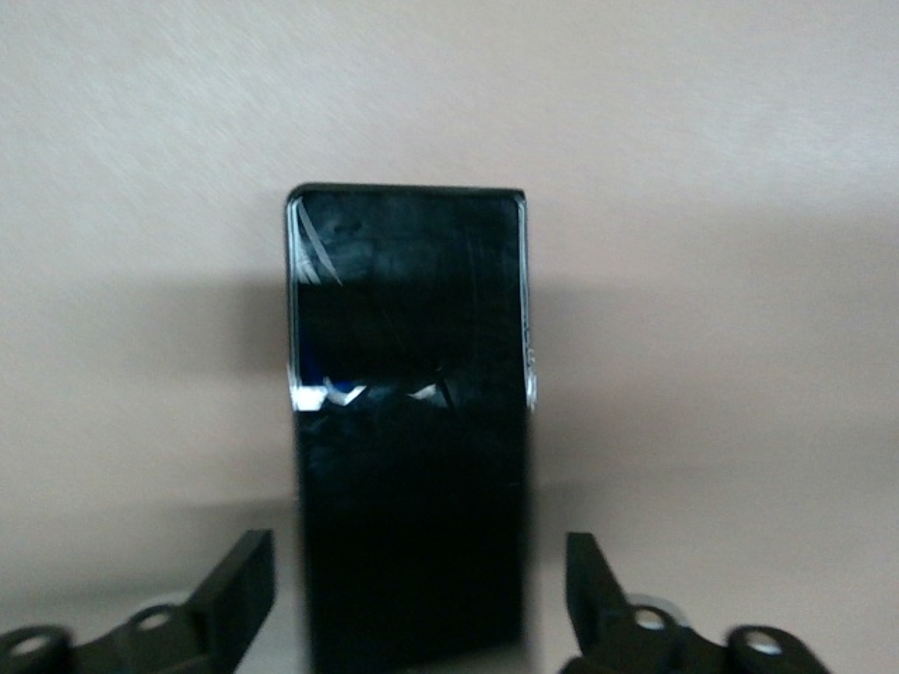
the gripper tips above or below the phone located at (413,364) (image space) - below
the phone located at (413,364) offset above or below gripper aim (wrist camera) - up: 0.058 m
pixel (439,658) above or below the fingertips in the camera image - below
